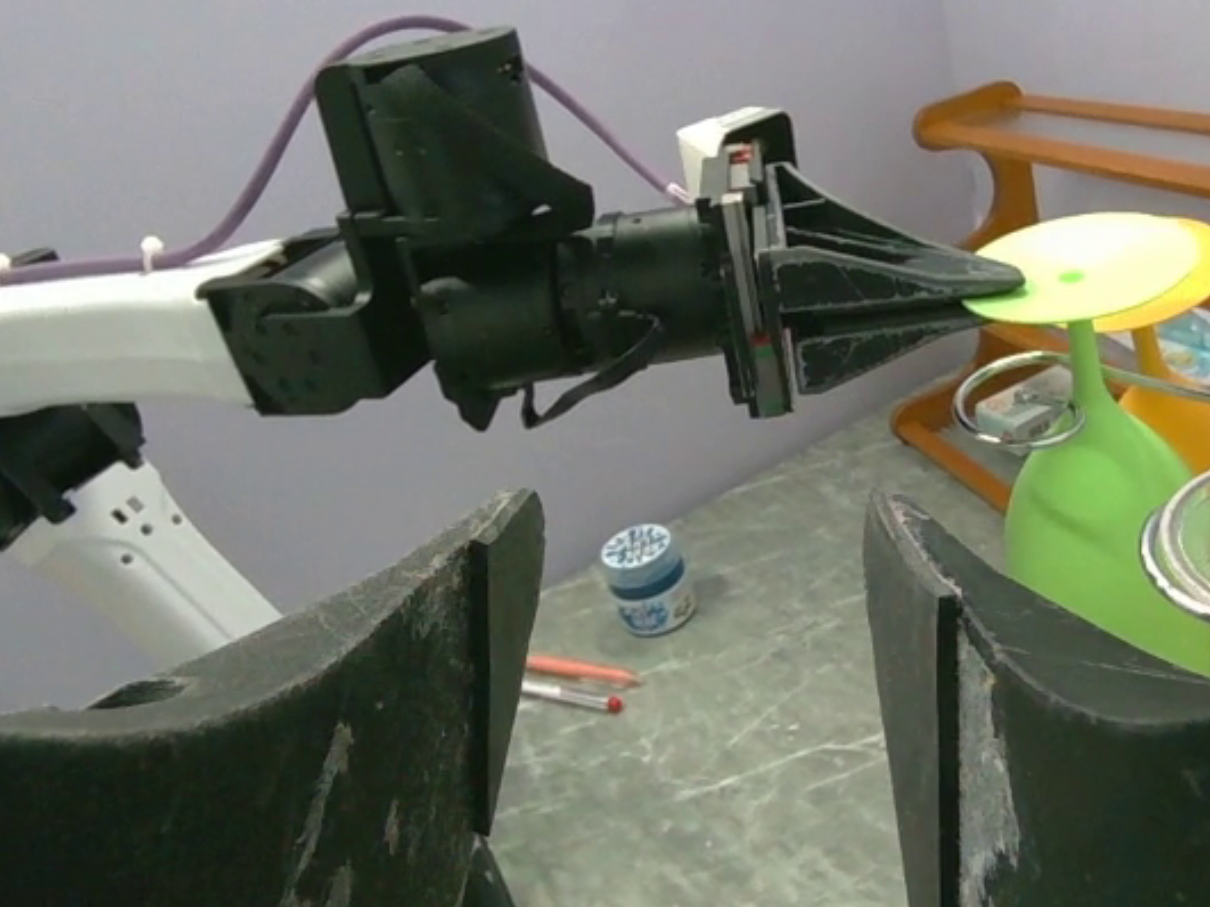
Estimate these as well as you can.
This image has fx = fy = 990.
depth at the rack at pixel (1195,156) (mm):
636
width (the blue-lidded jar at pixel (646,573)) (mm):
62
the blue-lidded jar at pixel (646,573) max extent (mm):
91
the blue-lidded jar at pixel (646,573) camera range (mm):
792
